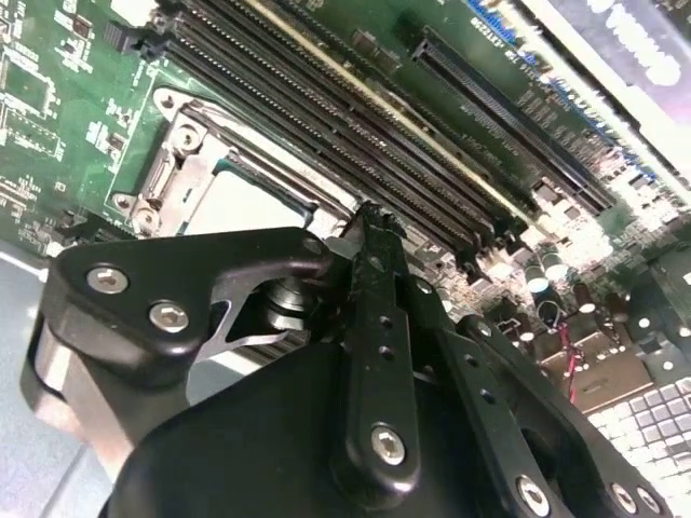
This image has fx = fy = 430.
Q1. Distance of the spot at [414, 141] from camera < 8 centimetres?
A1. no

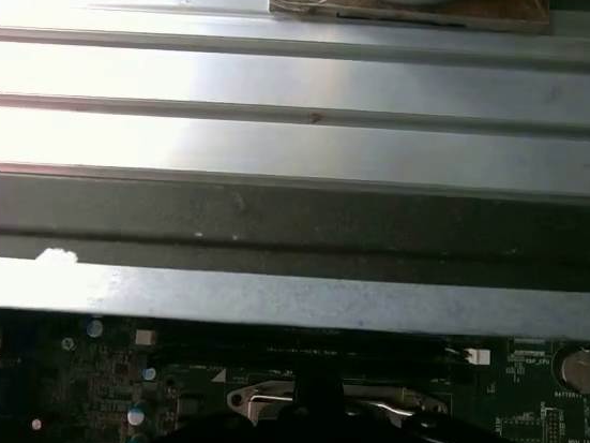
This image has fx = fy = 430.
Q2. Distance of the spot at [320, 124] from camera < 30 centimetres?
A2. yes

